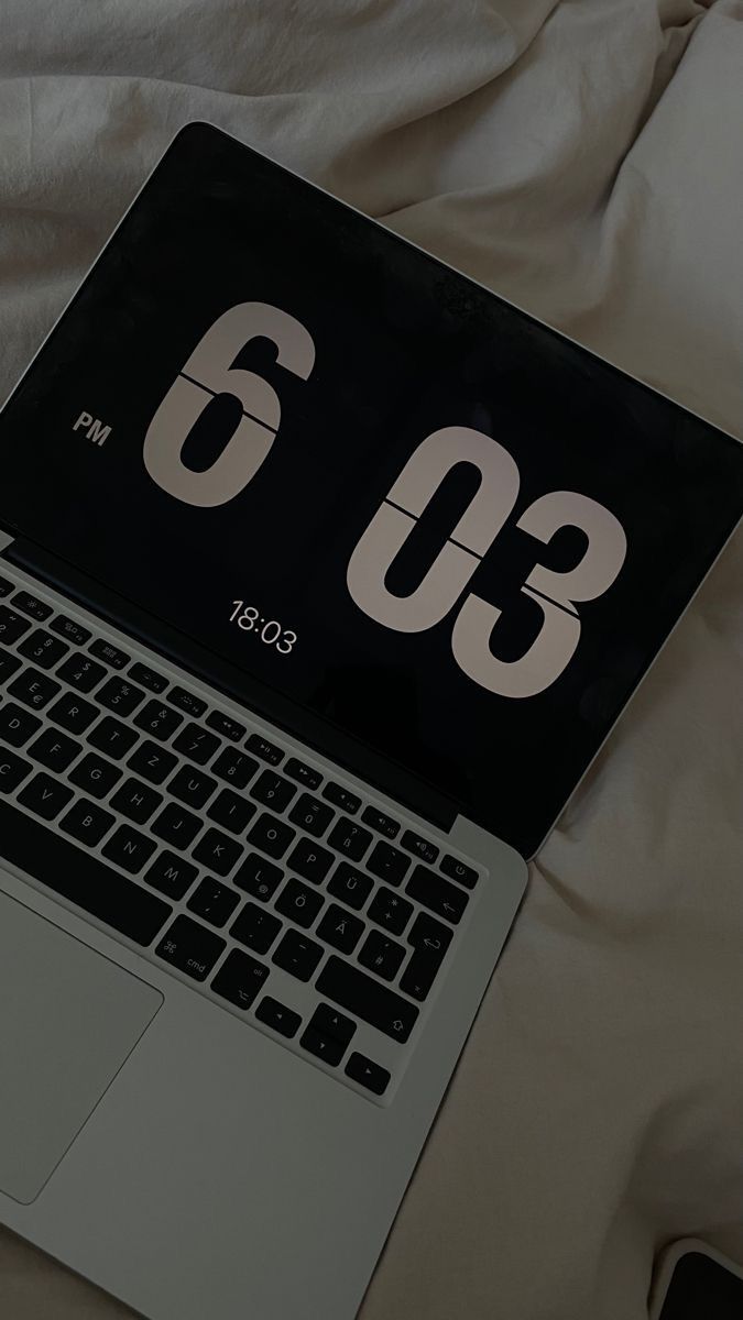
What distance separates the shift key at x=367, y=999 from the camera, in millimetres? 644 mm
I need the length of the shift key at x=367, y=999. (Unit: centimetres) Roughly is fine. 4 cm
